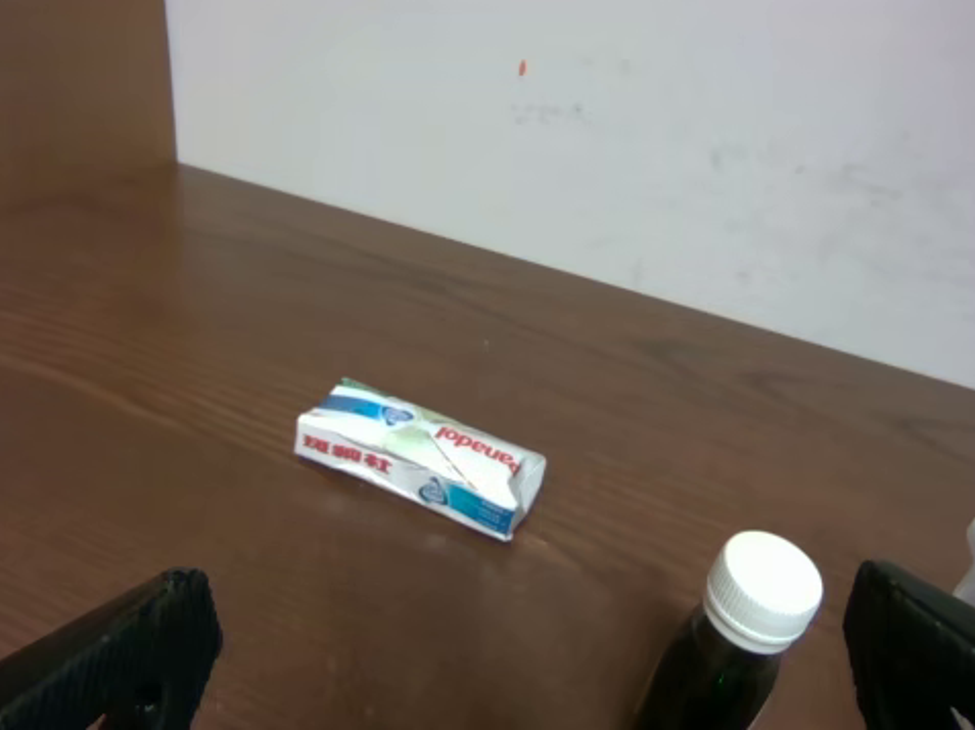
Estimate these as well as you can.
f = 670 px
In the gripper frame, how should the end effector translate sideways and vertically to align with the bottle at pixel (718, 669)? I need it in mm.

In the gripper's frame, pointing the fingers straight at the bottle at pixel (718, 669) calls for a shift of 59 mm right and 91 mm down.

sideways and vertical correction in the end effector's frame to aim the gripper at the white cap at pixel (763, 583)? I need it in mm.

The alignment correction needed for the white cap at pixel (763, 583) in the gripper frame is 69 mm right and 63 mm down.

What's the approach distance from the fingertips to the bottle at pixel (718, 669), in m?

The approach-axis offset between the TCP and the bottle at pixel (718, 669) is 0.062 m.

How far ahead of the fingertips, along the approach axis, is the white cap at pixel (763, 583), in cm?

Moving straight along its axis, the tool tip reaches the level of the white cap at pixel (763, 583) after 6.7 cm.

